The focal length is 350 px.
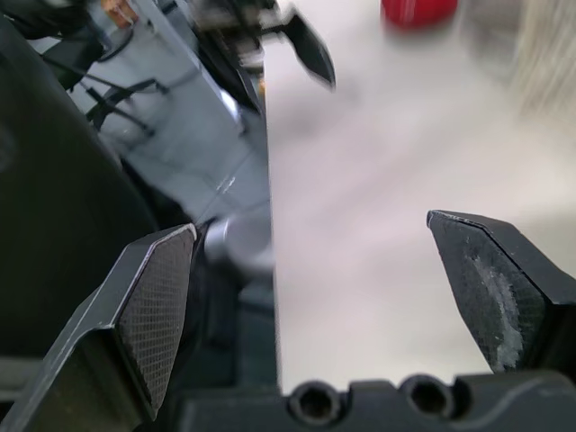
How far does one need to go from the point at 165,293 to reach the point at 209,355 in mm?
306

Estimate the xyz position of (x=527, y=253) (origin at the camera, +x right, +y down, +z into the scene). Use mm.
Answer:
(46, 8, 68)

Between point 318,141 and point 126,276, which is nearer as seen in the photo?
point 126,276

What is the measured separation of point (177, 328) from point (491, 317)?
0.072 meters

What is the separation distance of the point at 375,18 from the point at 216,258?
0.333 m

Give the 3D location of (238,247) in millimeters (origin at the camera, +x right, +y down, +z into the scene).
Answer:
(-64, 41, 438)

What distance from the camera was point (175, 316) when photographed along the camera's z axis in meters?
0.085

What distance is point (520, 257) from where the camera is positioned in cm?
6.7

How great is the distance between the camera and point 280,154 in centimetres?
35.0

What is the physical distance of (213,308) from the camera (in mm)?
371

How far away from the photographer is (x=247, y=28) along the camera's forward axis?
0.925 ft

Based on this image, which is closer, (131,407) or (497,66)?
(131,407)

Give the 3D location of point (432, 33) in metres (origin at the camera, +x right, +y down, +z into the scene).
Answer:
(0.144, -0.183, 0.351)

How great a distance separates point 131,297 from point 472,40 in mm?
377

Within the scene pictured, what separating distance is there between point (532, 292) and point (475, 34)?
297 millimetres

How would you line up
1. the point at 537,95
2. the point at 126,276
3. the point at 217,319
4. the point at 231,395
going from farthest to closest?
1. the point at 217,319
2. the point at 537,95
3. the point at 126,276
4. the point at 231,395

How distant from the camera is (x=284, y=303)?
265 mm

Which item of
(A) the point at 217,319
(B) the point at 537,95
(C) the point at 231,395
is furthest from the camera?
(A) the point at 217,319

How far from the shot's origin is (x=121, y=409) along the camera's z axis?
0.065 m

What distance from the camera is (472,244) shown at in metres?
0.081

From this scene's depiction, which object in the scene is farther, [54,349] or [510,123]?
[510,123]

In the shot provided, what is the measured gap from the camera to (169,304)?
82mm

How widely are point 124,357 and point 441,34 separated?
0.393 m
